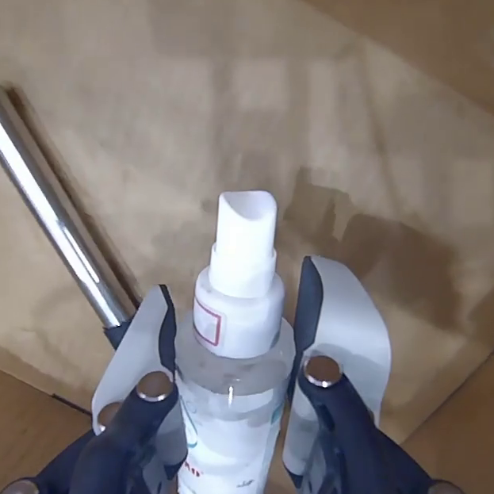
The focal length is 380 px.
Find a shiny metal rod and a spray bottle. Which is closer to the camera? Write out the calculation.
Shiny metal rod: at (40, 201), depth ≈ 15.0 cm
Spray bottle: at (234, 361), depth ≈ 10.4 cm
Compare the depths: 10.4 < 15.0
Closer to the camera: spray bottle
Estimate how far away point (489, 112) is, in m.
0.13
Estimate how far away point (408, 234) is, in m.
0.15
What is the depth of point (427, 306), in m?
0.16
